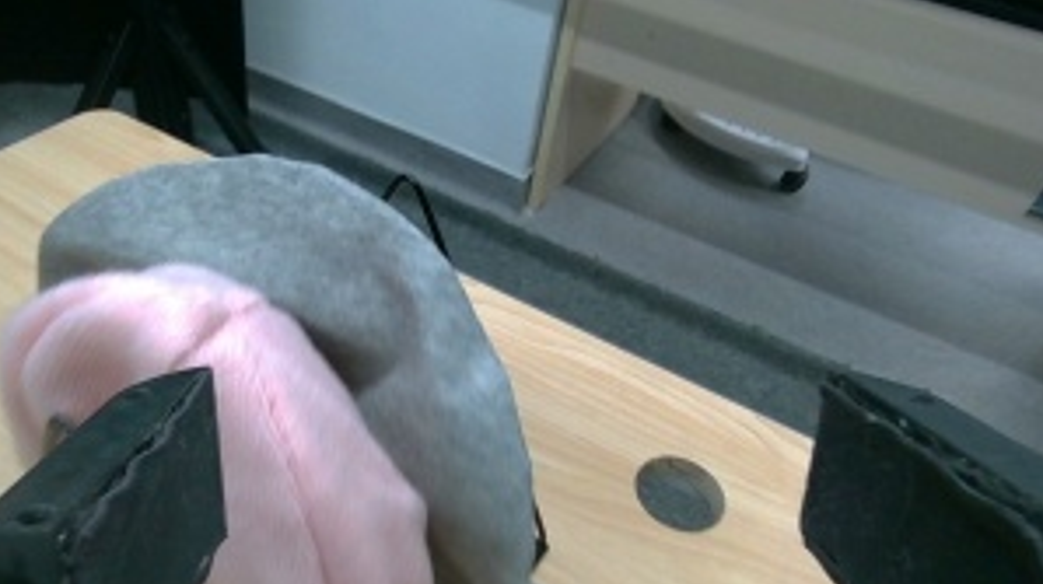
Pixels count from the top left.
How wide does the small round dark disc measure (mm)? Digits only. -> 49
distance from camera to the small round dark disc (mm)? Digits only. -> 417
